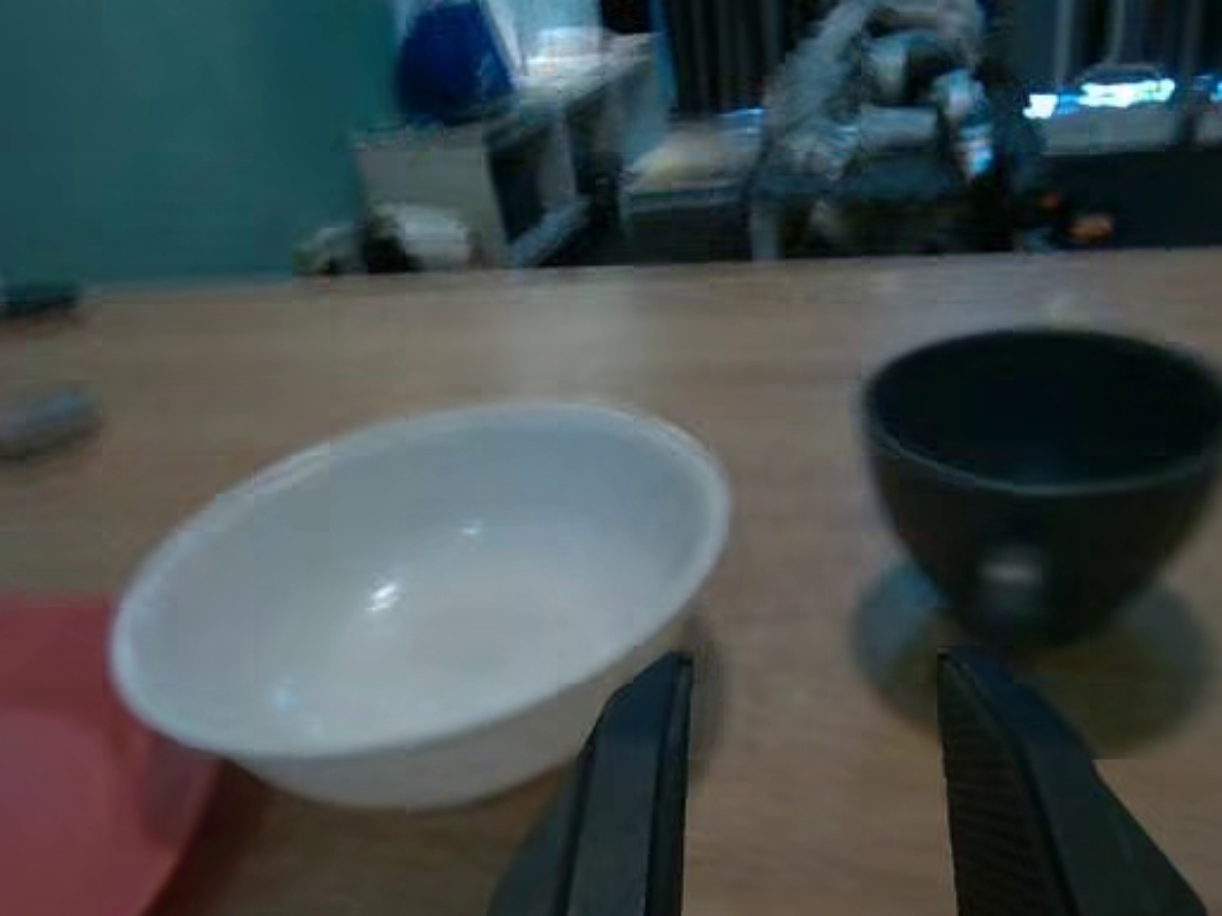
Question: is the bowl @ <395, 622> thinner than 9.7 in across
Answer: yes

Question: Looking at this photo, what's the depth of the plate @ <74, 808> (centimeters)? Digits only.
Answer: 26

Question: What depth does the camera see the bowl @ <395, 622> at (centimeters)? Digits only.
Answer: 29

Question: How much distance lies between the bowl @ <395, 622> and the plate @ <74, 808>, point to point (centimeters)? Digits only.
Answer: 10

